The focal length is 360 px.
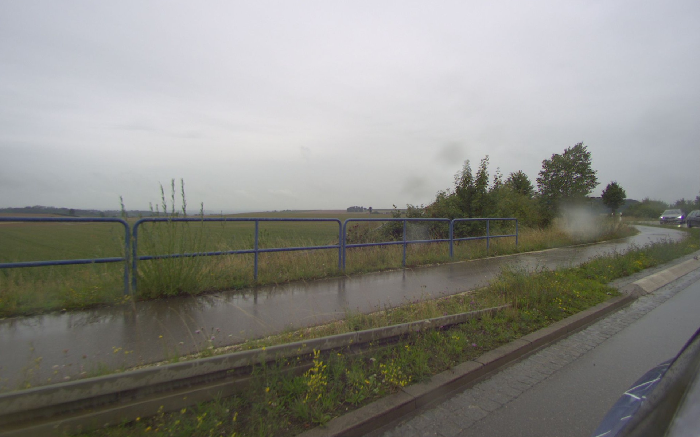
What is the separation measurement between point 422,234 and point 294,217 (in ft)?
36.7

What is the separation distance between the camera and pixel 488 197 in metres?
15.6

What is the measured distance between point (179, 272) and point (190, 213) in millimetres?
1004

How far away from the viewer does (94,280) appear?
543 cm

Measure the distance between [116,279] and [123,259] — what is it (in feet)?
1.26

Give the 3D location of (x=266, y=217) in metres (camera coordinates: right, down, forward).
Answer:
(-1.48, 0.06, 6.80)

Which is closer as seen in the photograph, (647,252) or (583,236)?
(647,252)

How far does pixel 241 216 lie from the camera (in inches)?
255

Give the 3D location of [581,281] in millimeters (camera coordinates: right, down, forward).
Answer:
(4673, 1277, 7168)

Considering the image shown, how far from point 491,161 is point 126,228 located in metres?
14.2

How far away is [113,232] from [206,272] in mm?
2152

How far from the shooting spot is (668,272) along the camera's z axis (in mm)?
8730

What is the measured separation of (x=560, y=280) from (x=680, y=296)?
2.12 meters

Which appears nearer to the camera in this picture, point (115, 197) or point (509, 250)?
point (115, 197)

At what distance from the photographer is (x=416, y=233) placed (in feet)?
55.6

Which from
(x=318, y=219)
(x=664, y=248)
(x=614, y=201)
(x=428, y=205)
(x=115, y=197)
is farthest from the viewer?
(x=614, y=201)

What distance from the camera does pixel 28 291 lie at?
5.22m

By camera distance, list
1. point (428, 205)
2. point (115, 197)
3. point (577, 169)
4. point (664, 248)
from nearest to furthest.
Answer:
1. point (115, 197)
2. point (664, 248)
3. point (428, 205)
4. point (577, 169)

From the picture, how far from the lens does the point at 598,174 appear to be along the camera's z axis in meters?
26.0

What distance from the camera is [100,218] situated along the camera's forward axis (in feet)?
17.0

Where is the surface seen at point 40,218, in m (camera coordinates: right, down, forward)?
(-4.00, 0.05, 4.75)

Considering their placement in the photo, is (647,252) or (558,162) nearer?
(647,252)

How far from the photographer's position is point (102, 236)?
5105 mm
